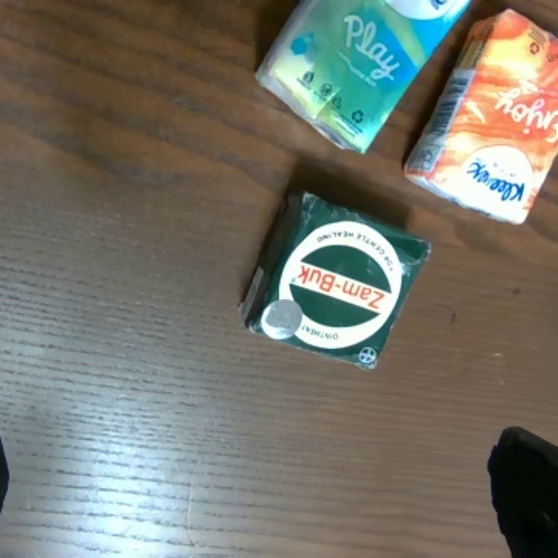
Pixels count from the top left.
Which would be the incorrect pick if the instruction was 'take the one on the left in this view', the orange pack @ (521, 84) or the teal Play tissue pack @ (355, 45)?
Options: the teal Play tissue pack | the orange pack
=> the orange pack
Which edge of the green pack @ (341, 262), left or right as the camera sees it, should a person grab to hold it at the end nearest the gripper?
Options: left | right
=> left
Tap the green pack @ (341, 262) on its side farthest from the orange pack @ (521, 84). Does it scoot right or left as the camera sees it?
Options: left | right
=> right
